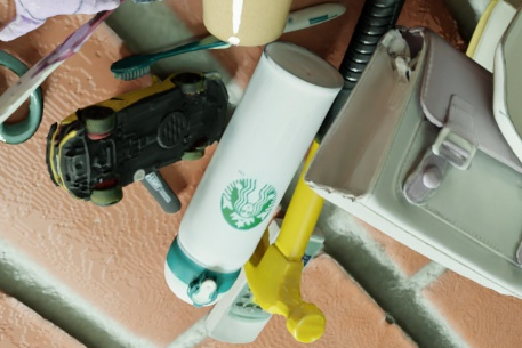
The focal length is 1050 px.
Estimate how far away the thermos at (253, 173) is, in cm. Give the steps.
Opposite edges: (310, 51), (186, 303)
Physical size across the line of sight ≈ 22.3 cm
Size in pixels = sqrt((310 - 186)^2 + (303 - 51)^2) = 281 px
Depth = focal length * physical size / size in pixels = 1050 * 22.3 / 281 = 83.3 cm
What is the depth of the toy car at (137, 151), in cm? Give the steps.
Opposite edges: (46, 137), (220, 137)
Physical size across the line of sight ≈ 12.8 cm
Size in pixels = 220 - 46 = 174 px
Depth = focal length * physical size / size in pixels = 1050 * 12.8 / 174 = 77.2 cm
